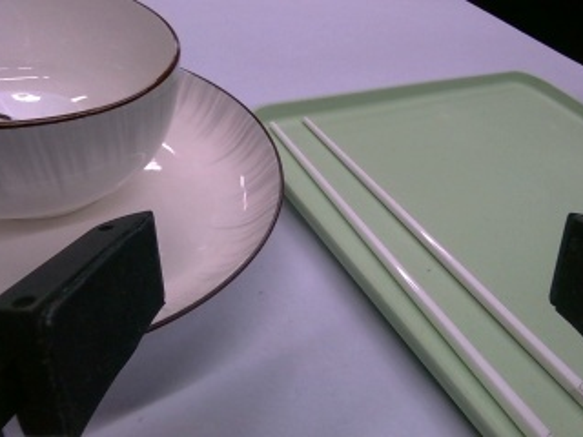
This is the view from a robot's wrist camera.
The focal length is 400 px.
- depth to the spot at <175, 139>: 0.22 metres
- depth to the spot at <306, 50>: 0.36 metres
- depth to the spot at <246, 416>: 0.14 metres
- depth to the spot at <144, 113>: 0.13 metres
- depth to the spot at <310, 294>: 0.18 metres
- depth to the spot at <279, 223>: 0.20 metres
